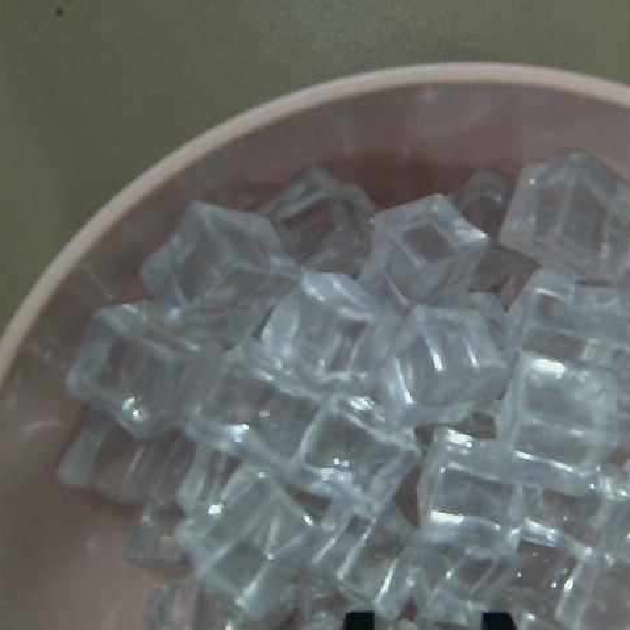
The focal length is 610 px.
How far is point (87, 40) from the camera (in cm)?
20.1
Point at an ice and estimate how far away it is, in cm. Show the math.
Position in the image: (587, 213)
Opposite edges: (517, 188), (629, 235)
Size in pixels = √((629 − 517)² + (235 − 188)²) = 121 px
Real size ≈ 3.0 cm
Distance = focal length × real size / size in pixels = 610 × 3.0 / 121 = 15.1 cm
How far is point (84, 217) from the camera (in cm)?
20.5
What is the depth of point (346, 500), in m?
0.148
